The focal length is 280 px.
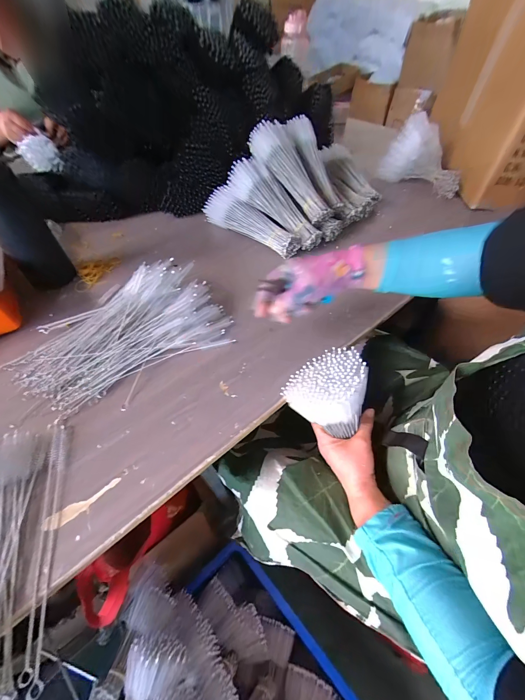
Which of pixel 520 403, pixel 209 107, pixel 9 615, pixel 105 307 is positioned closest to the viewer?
pixel 520 403

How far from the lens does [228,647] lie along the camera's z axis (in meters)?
0.53

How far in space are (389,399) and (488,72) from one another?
772 millimetres

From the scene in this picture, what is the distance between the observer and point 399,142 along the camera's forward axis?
712 mm

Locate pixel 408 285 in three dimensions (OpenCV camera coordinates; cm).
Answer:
(19.5, -8.7, 36.9)

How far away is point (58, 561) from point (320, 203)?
69.1 cm

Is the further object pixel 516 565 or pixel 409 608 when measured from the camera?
pixel 409 608

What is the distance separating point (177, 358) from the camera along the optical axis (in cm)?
42.2

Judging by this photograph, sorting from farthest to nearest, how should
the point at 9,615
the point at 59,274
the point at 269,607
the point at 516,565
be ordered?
the point at 269,607 > the point at 59,274 > the point at 9,615 > the point at 516,565

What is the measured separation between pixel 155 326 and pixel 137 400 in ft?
0.39

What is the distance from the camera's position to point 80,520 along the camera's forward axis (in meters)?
0.30

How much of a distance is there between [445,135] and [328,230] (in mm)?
462

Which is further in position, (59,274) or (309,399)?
(59,274)

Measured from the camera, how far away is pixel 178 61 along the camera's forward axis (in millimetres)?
647

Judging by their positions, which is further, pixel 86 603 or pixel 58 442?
pixel 86 603

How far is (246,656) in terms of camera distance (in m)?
0.53

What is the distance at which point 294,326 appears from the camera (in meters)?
0.47

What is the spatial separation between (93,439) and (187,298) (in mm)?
240

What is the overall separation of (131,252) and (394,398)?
62.5 centimetres

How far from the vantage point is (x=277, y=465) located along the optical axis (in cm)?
42.4

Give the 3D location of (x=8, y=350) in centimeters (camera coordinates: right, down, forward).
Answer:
(-40.2, 0.1, 43.6)

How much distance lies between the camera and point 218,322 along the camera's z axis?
46.6 cm

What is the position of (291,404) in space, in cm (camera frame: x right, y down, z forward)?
(3.8, 7.3, 36.7)
